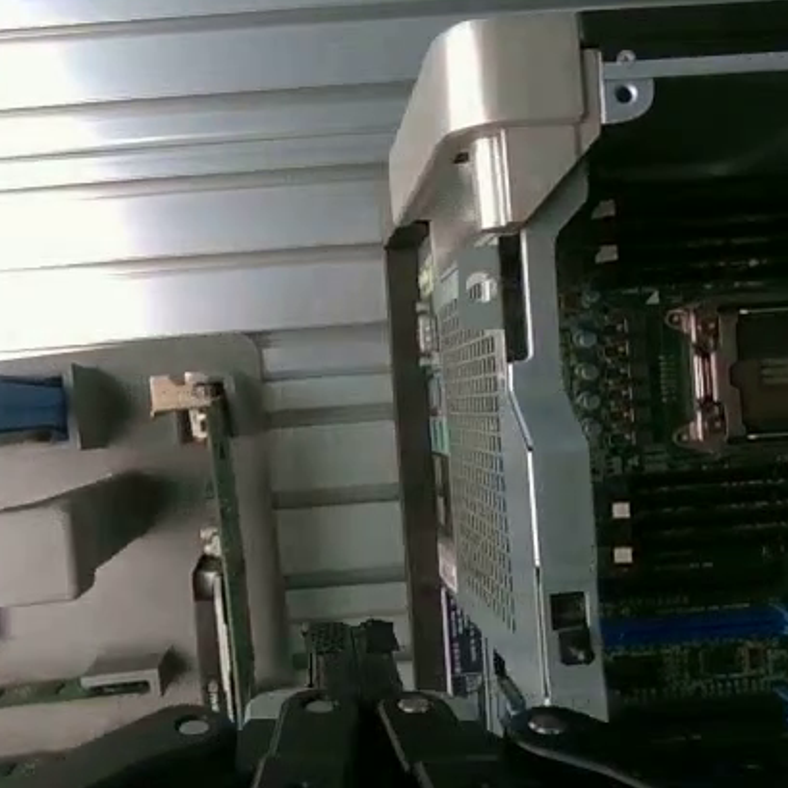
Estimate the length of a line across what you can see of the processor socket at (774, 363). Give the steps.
Physical size ≈ 6.9 cm
Endpoints: (767, 295), (782, 440)
Size in the image = √((782 - 767)² + (440 - 295)²) = 146 px
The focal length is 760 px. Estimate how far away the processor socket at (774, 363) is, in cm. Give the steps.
Depth = focal length · physical size / size in the image = 760 · 6.9 / 146 = 35.9 cm
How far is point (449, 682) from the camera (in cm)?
35.5
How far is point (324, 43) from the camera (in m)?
0.372
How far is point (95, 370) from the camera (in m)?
0.362
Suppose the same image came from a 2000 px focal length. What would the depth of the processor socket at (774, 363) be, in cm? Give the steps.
Depth = focal length · physical size / size in the image = 2000 · 6.9 / 146 = 94.5 cm
